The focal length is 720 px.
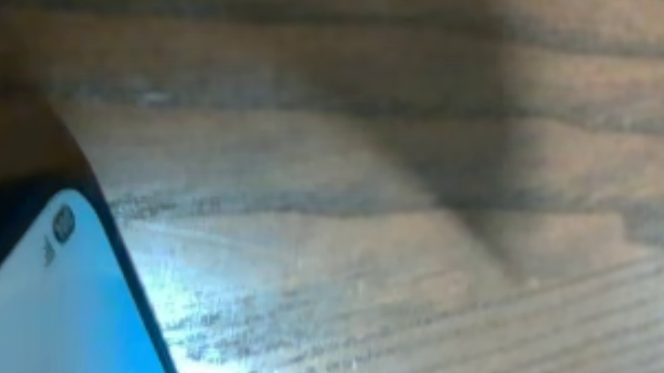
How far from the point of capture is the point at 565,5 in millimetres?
104

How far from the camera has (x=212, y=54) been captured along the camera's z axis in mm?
85

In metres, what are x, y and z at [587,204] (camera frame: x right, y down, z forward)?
(0.044, 0.003, 0.122)

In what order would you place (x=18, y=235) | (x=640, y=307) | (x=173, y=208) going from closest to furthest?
(x=18, y=235), (x=173, y=208), (x=640, y=307)

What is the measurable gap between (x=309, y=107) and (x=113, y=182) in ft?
0.085

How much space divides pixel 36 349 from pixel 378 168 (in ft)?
0.165

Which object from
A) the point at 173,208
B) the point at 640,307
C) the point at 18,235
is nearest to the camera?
the point at 18,235

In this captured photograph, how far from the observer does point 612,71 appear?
0.370ft

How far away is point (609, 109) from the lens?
0.116 meters

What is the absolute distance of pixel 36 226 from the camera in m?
0.070

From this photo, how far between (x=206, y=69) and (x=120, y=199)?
0.73 inches

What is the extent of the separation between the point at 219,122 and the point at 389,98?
0.023 metres

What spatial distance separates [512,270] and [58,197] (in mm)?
75

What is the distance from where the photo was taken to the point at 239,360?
102 mm

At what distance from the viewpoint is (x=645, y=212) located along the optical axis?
0.424 ft

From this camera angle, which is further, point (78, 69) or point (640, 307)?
point (640, 307)

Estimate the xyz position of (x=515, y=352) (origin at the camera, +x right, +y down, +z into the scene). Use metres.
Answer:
(0.033, 0.030, 0.128)

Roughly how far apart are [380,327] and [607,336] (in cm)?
5.5

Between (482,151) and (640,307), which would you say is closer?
(482,151)

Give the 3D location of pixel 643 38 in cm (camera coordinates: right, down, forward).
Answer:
(5.0, -2.4, 11.3)

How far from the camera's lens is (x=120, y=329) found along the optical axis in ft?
0.268

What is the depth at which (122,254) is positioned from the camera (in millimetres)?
89

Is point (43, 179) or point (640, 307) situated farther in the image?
point (640, 307)
